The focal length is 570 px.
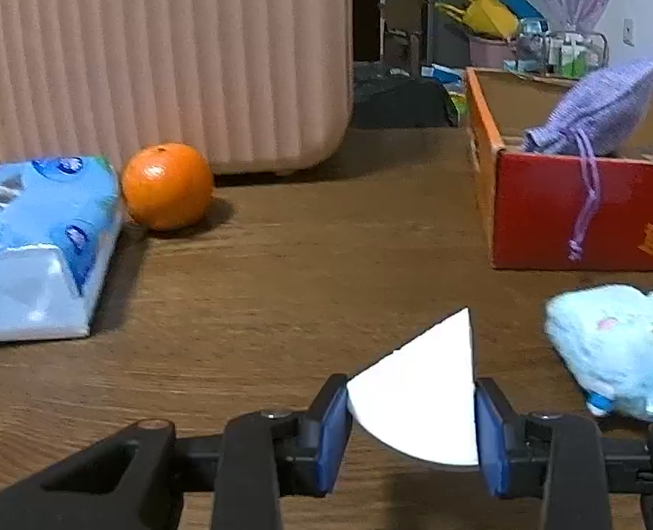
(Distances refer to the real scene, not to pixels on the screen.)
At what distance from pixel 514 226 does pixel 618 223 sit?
0.060m

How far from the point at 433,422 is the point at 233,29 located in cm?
32.9

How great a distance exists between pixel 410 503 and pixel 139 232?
0.898 ft

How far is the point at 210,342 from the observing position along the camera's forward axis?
0.272 metres

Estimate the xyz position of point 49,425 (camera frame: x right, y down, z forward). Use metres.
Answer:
(-0.126, 0.071, 0.226)

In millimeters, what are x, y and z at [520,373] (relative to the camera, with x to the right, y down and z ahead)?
(84, 49, 236)

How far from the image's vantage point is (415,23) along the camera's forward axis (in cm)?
372.0

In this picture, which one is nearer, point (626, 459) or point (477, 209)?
point (626, 459)

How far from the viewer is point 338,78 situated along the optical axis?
0.399m

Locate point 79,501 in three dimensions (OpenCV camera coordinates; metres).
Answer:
(-0.036, 0.033, 0.070)

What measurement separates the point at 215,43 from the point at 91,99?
0.108 m

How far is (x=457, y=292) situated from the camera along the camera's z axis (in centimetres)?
29.4

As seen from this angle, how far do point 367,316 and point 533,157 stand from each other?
117 mm

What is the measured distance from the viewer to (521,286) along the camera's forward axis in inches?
11.55

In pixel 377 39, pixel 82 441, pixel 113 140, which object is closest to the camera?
pixel 82 441

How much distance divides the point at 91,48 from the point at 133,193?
4.93 inches

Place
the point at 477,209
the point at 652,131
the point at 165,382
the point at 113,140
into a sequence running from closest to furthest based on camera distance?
the point at 165,382, the point at 477,209, the point at 113,140, the point at 652,131

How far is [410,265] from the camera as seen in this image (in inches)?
12.71

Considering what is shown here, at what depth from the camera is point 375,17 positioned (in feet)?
14.298

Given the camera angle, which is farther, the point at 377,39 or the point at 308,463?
the point at 377,39

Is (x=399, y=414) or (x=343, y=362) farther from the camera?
(x=343, y=362)

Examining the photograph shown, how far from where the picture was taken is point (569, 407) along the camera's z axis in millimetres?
214

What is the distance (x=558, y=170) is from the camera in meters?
0.270
